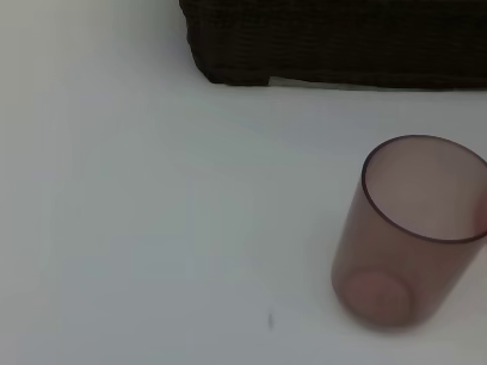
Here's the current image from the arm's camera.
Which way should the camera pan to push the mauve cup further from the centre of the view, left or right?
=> left
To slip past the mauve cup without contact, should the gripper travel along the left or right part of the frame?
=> left
